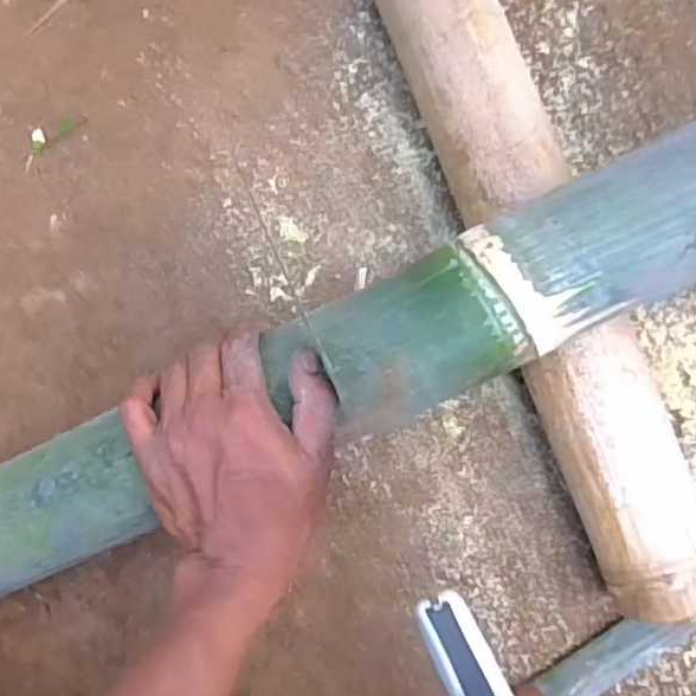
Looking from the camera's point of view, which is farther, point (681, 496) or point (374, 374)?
point (681, 496)

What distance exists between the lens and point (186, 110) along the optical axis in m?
0.513

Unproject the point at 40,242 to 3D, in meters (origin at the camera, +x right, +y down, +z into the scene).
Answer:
(-0.230, -0.078, 0.512)

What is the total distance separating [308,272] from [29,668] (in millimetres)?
338

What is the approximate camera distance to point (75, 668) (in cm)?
47.0

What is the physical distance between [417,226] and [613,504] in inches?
8.59

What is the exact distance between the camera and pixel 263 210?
510mm

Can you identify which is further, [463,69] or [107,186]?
[107,186]

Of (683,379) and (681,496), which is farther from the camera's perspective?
(683,379)

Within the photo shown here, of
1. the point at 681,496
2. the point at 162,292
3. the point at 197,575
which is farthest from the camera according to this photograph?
the point at 162,292

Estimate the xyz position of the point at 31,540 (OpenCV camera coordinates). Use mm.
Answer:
(-184, 112, 390)

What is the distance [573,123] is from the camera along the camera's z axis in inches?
20.72

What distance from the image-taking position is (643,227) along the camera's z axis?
37.0cm

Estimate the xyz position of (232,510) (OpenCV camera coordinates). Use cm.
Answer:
(-6.0, 8.2, 35.3)

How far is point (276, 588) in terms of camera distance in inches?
13.76

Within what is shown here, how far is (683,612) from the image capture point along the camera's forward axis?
0.437m

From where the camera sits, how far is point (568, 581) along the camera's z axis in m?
0.501

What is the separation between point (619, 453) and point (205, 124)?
34.8 centimetres

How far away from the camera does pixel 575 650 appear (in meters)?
0.489

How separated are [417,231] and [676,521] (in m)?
0.241

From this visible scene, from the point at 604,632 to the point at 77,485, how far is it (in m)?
0.354

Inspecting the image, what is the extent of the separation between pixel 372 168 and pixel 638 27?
200mm

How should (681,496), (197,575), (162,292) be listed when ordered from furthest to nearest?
(162,292), (681,496), (197,575)
